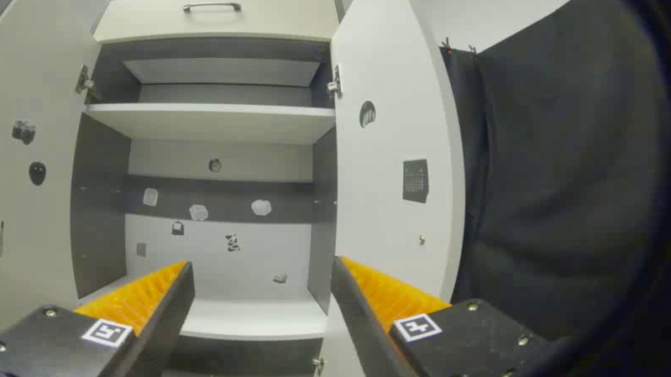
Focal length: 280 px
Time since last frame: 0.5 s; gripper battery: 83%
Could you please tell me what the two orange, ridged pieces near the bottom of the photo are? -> They are the two fingers of a gripper.
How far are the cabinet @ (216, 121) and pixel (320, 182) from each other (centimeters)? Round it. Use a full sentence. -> A straight line from the cabinet @ (216, 121) to pixel (320, 182) would be 28 centimetres long.
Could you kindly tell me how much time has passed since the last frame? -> 0.5 s
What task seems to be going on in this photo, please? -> It looks like a cabinet is being opened or reached into, as its doors stand open.
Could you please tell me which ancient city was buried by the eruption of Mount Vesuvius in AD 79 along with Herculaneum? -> The ancient Roman city of Pompeii was buried by that eruption.
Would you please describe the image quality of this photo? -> Somewhat soft, with wide-angle distortion
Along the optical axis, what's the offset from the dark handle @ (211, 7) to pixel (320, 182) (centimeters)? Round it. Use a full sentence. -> The camera's distance to pixel (320, 182) is greater than its distance to the dark handle @ (211, 7) by 25 centimetres.
